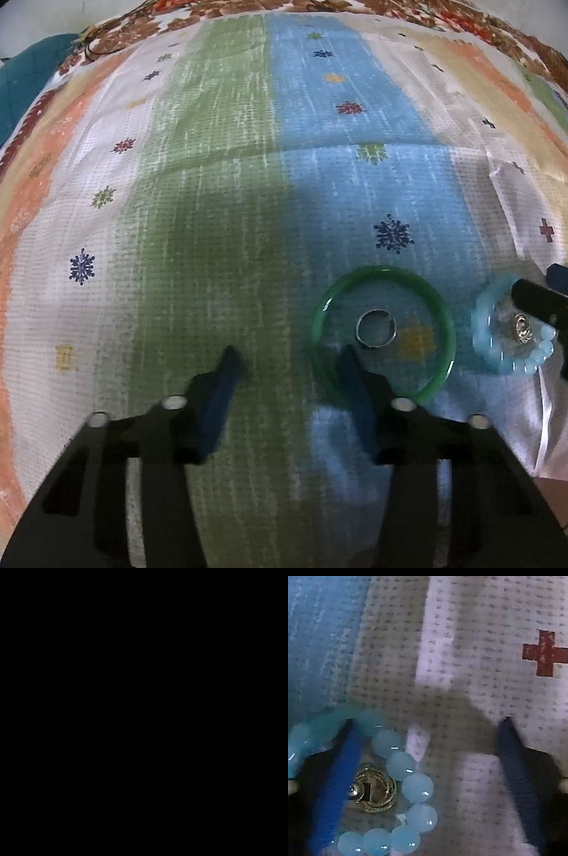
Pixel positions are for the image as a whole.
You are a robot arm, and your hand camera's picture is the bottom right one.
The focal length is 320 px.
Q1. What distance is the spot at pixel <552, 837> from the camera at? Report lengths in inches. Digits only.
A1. 2.7

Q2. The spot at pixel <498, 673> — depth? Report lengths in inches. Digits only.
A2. 4.9

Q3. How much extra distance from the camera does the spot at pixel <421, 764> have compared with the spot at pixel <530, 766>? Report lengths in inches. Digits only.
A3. 1.3

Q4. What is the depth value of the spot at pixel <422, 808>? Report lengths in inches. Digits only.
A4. 4.7

